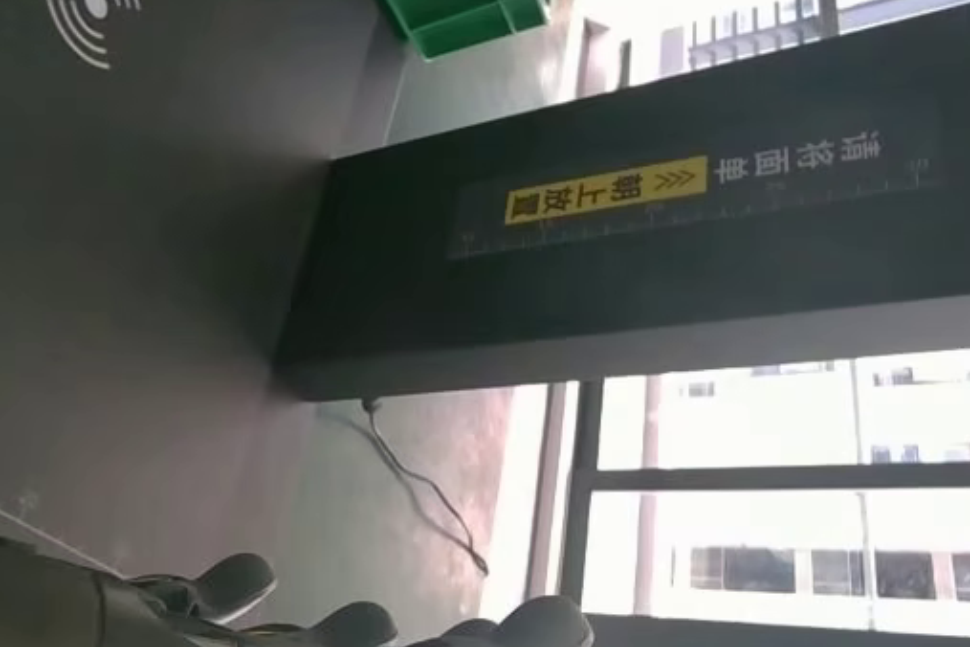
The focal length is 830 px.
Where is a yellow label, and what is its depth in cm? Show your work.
Location: (674, 178)
Edges: (505, 208), (708, 173)
Apparent size = √((708 − 505)² + (208 − 173)²) = 206 px
Physical size ≈ 9.4 cm
Distance from the camera = focal length × physical size ÷ apparent size = 830 × 9.4 ÷ 206 = 37.9 cm
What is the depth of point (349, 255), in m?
0.443
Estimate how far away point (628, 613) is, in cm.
311.5
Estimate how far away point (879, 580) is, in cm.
282.2
